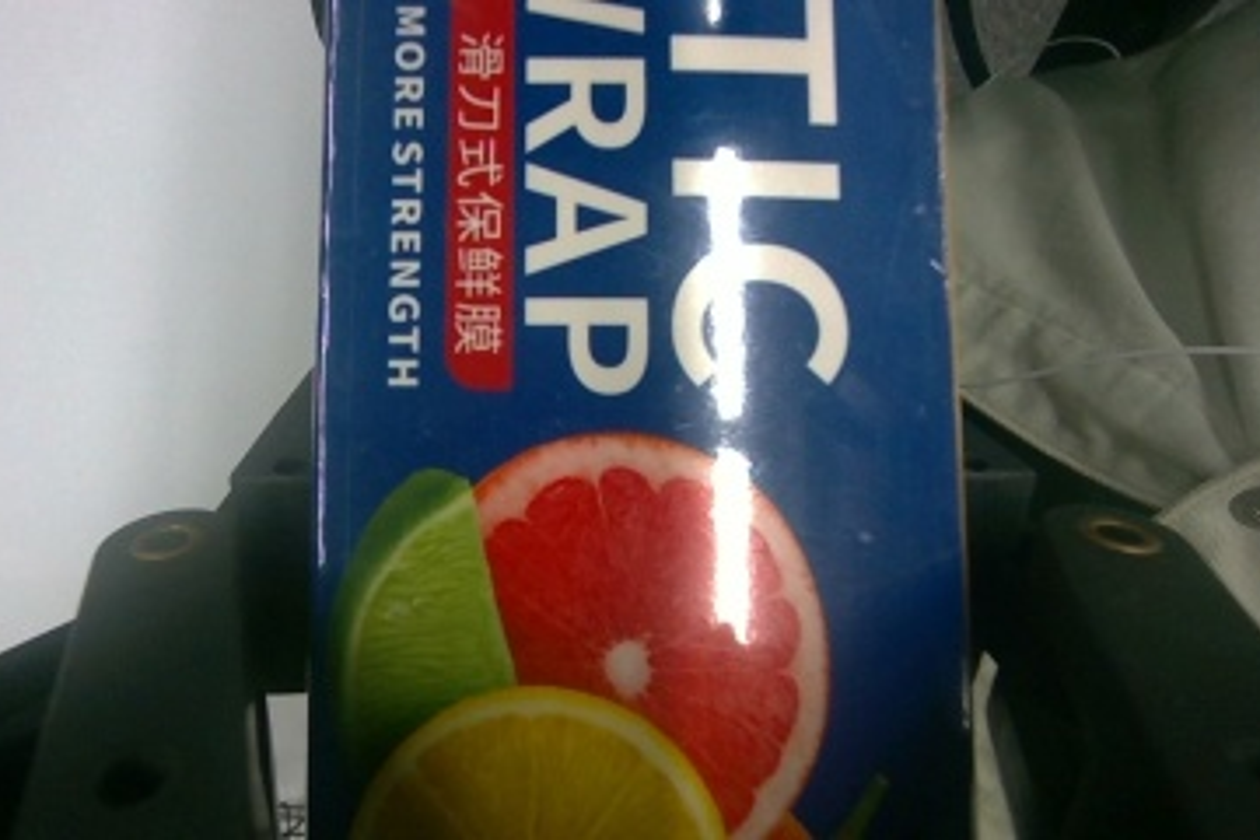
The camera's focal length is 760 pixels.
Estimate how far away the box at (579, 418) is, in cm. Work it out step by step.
Real span: about 5.3 cm
Edges: (320, 418), (953, 418)
Apparent span = 953 - 320 = 633 px
Depth = focal length * real span / apparent span = 760 * 5.3 / 633 = 6.4 cm
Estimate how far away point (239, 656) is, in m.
0.062
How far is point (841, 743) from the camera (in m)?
0.062
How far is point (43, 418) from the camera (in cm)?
25.4
